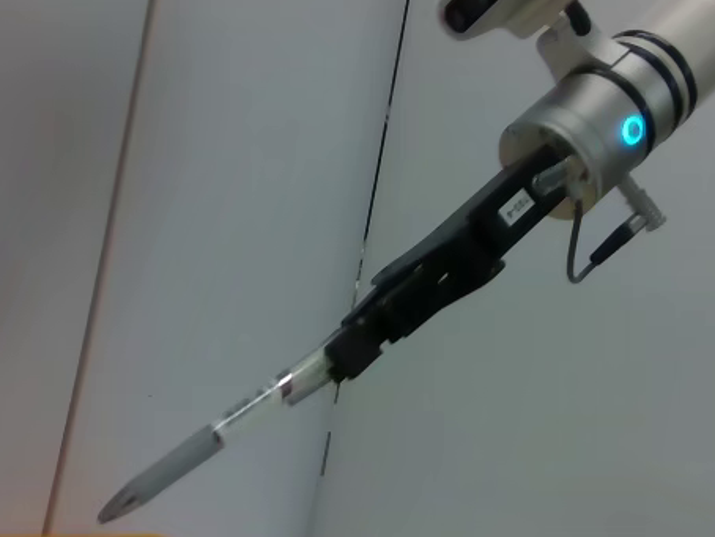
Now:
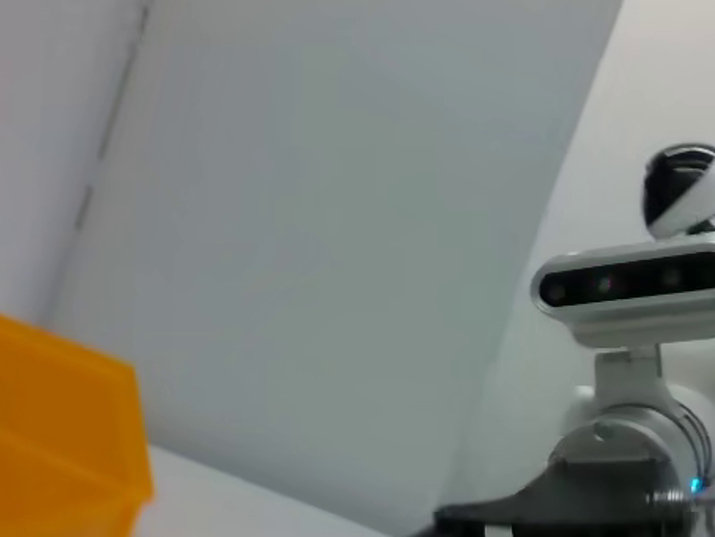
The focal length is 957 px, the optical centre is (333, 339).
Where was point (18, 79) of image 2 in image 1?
[258, 354]
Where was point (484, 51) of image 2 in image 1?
[688, 249]
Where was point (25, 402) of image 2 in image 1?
out of view
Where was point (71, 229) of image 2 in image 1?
[317, 478]
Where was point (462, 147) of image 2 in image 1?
[685, 343]
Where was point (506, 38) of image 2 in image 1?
[709, 233]
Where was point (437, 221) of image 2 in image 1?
[673, 420]
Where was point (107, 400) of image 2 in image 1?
out of view
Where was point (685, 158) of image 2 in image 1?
out of view
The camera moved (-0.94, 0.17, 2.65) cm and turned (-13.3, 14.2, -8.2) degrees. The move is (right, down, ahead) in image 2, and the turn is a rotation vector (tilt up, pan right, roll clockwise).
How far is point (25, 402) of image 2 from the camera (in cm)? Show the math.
In image 1: out of view, so can't triangulate
Depth ≈ 52.5 cm
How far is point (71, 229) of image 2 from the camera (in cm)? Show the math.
In image 1: (317, 478)
Lens distortion: small
Without the rotation = (317, 478) rotated by (13.3, -14.2, 8.2) degrees = (70, 234)
Parallax in y = 234 - 229 = 5 px, too small to triangulate
Depth ≈ 88.5 cm
